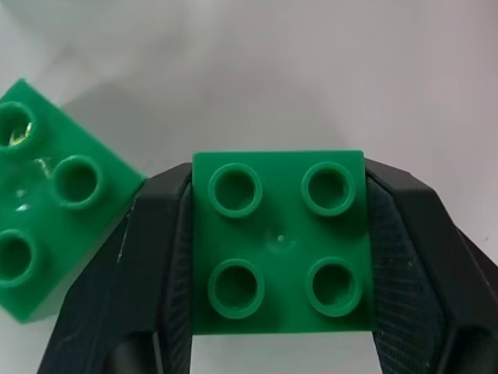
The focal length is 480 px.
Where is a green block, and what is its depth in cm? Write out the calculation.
Pixel: (285, 255)
Endpoints: (281, 152), (283, 334)
Size in pixels = √((283 - 281)² + (334 - 152)²) = 182 px
True size ≈ 3.1 cm
Distance from the camera = focal length · true size / size in pixels = 480 · 3.1 / 182 = 8.2 cm
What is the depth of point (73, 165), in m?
0.087
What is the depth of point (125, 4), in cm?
12.0
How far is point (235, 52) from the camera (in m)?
0.118
